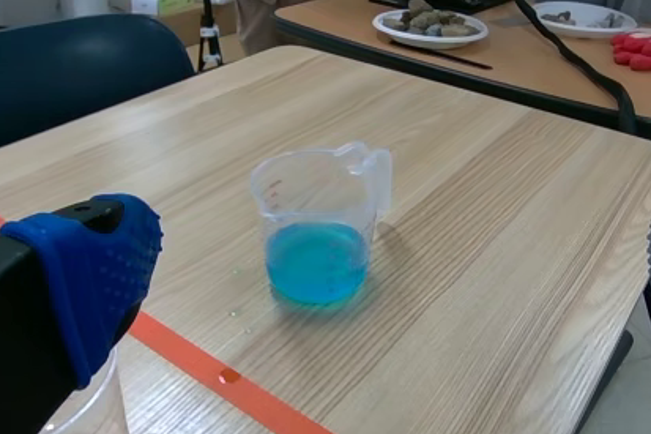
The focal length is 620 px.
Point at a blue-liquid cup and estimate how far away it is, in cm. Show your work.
Location: (322, 198)
Opposite edges: (317, 150), (341, 298)
Apparent size = sqrt((341 - 317)^2 + (298 - 150)^2) = 150 px
True size ≈ 11.1 cm
Depth = focal length * true size / apparent size = 620 * 11.1 / 150 = 45.9 cm
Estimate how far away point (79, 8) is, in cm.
237.9
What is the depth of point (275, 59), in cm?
90.0
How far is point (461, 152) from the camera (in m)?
0.657
